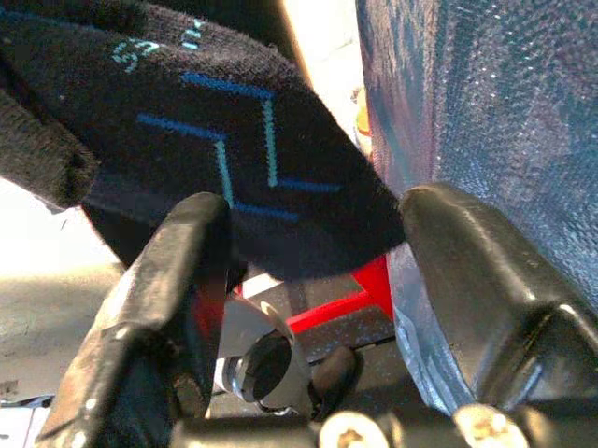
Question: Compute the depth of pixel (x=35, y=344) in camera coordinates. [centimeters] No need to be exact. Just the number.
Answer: 21

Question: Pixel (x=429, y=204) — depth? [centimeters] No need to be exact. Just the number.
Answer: 9

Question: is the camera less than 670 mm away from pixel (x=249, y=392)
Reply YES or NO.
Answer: YES

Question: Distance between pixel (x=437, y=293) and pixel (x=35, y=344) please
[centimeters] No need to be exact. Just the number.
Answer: 22

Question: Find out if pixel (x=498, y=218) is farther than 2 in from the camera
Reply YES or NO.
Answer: YES

